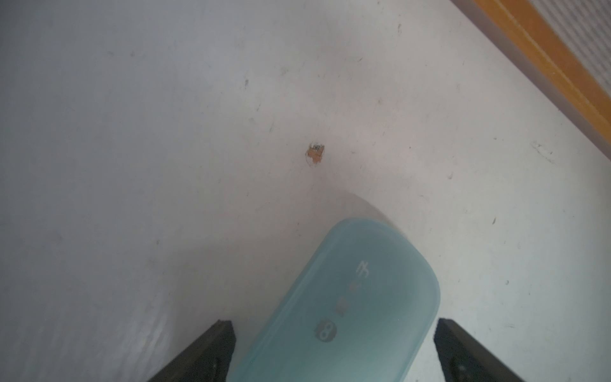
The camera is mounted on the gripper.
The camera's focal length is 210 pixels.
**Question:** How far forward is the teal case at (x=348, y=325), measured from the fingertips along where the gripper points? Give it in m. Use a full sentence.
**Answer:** The gripper's remaining advance to be level with the teal case at (x=348, y=325) is 0.011 m.

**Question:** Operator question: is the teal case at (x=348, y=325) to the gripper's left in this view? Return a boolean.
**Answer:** false

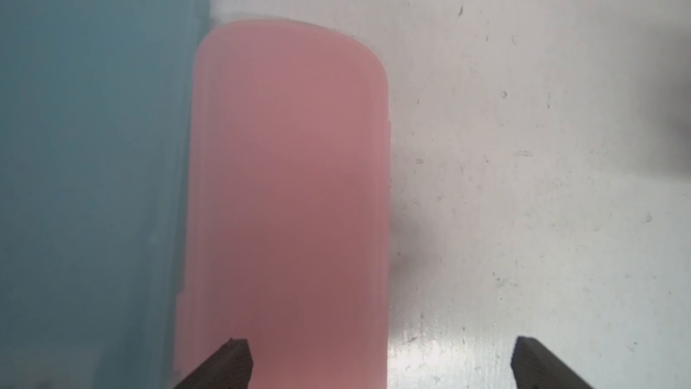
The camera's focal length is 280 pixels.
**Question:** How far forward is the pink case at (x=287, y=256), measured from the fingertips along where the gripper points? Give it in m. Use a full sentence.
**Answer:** The gripper's remaining advance to be level with the pink case at (x=287, y=256) is 0.033 m.

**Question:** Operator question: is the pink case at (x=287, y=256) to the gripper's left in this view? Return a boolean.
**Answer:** true

